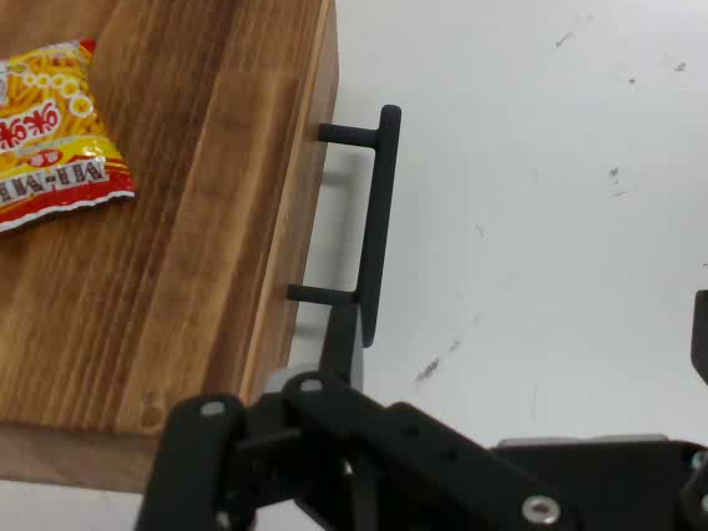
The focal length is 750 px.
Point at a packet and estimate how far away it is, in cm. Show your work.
Location: (51, 140)
Edge pixels: (26, 53), (68, 210)
Size in the image = sqrt((68 - 26)^2 + (210 - 53)^2) = 163 px
Actual size: about 8.9 cm
Depth = focal length * actual size / size in the image = 750 * 8.9 / 163 = 41.0 cm
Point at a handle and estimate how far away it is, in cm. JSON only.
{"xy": [378, 222], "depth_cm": 48.3}
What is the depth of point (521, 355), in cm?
49.6
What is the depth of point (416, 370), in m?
0.488
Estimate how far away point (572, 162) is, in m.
0.583
